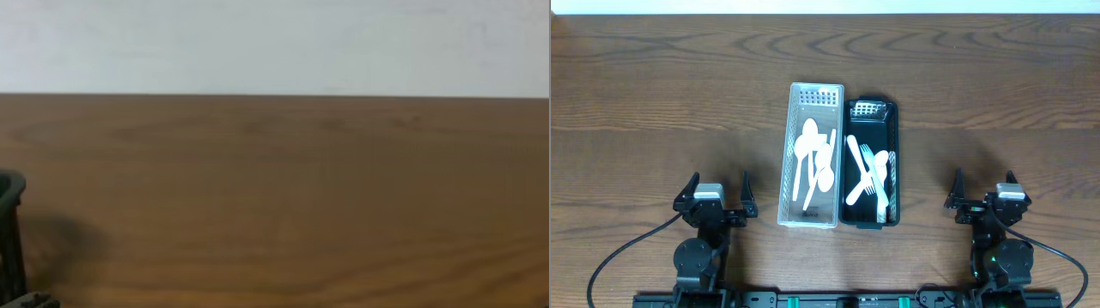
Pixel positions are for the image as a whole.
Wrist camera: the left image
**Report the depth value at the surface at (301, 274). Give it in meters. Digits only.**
0.351

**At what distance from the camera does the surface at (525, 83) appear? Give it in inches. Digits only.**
24.7

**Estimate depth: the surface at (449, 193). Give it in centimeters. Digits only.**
44.3

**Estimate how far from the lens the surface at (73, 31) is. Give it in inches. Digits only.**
22.4

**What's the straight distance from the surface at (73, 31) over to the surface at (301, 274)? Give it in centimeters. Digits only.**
39.9

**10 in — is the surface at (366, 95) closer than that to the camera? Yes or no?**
No.

